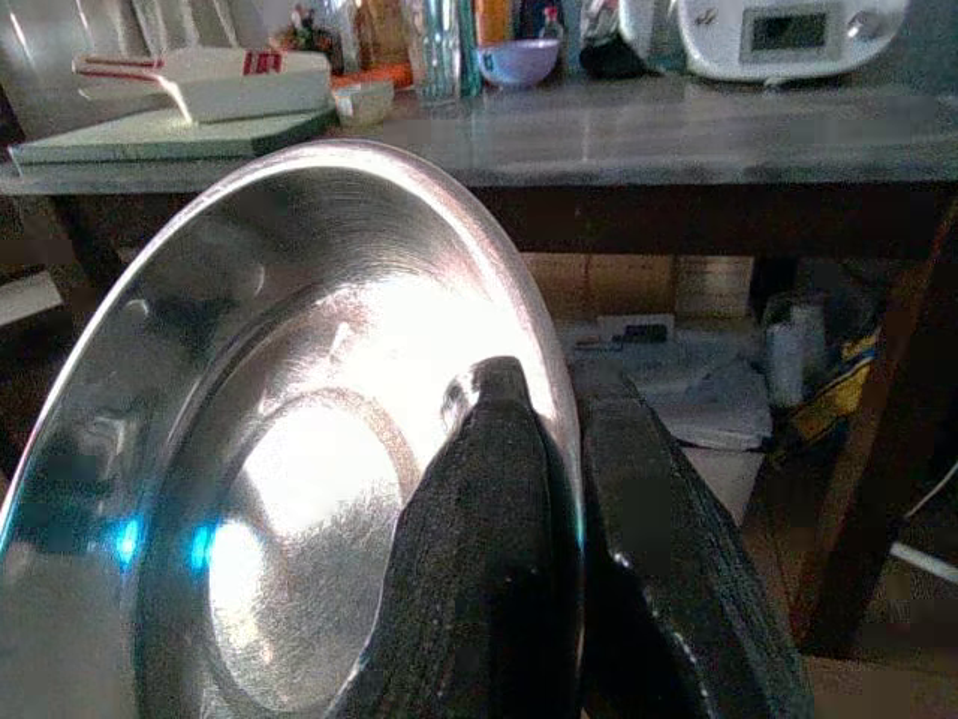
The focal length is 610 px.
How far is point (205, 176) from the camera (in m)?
0.638
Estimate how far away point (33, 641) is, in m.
0.151
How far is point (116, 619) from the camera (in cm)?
16.1
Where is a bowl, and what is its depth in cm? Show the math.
Pixel: (520, 63)
Opposite edges: (479, 62), (554, 62)
Apparent size = 554 - 479 = 75 px
True size ≈ 11.9 cm
Distance from the camera = focal length · true size / apparent size = 610 · 11.9 / 75 = 96.8 cm
